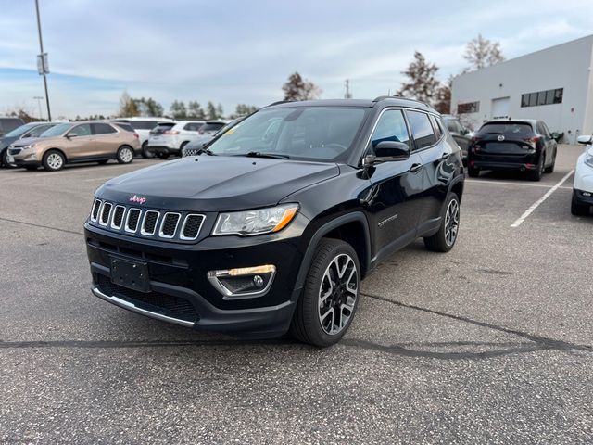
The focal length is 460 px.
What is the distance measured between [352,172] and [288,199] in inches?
30.8

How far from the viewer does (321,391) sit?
2750mm

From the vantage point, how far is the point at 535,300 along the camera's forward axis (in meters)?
4.10

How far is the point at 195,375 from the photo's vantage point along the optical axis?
293cm

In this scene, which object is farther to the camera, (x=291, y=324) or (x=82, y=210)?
(x=82, y=210)

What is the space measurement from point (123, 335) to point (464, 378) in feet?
7.92

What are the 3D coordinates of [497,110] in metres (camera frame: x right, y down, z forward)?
(19.33, -10.76, 44.56)

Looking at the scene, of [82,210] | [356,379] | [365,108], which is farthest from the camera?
[82,210]

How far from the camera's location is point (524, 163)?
11461 mm

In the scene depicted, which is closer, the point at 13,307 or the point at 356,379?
the point at 356,379

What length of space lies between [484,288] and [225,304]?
2786 mm

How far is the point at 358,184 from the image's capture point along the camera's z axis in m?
3.42

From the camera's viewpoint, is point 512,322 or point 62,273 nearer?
point 512,322

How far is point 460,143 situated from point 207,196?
13500 mm

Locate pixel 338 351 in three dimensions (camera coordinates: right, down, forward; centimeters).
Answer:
(29, 90, 322)

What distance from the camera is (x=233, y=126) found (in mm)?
4707

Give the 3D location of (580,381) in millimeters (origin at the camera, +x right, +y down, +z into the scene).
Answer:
(1744, 976, 2840)

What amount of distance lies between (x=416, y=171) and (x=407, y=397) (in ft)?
7.64

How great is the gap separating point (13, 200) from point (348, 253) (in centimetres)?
876

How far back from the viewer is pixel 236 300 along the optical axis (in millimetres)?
2721

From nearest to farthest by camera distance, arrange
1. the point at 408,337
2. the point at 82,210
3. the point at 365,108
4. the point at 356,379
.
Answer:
the point at 356,379 → the point at 408,337 → the point at 365,108 → the point at 82,210

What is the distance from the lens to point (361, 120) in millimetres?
3885

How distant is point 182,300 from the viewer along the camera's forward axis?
278cm
